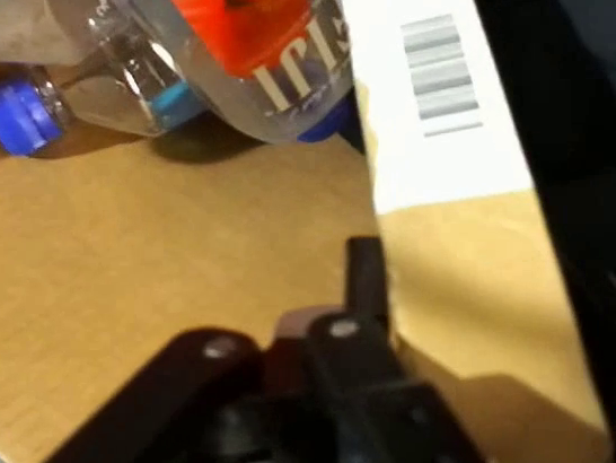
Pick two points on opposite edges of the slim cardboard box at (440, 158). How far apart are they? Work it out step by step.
Real size ≈ 2.8 cm
Opposite edges: (370, 180), (517, 135)
Size in the image = √((517 − 370)² + (180 − 135)²) = 154 px
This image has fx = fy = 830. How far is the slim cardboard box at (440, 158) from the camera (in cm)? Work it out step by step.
Depth = focal length × real size / size in the image = 830 × 2.8 / 154 = 15.1 cm
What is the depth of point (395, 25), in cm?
16.9
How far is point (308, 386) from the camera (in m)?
0.120
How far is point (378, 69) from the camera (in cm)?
16.6
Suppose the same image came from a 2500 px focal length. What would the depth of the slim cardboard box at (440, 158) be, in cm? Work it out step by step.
Depth = focal length × real size / size in the image = 2500 × 2.8 / 154 = 45.5 cm
